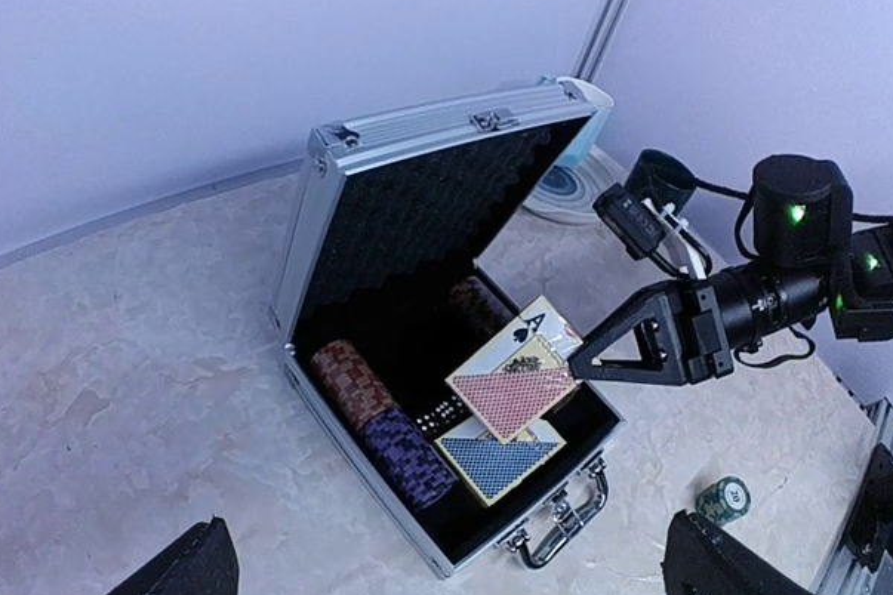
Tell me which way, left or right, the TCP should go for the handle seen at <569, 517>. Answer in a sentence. The handle seen at <569, 517> lies to the gripper's right.
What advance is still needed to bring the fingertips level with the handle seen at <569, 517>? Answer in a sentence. The gripper's remaining advance to be level with the handle seen at <569, 517> is 19.3 cm.
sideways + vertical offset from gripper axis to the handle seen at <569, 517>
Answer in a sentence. The in-plane displacement from the gripper axis to the handle seen at <569, 517> amounts to 9.7 cm to the right and 22.7 cm down.
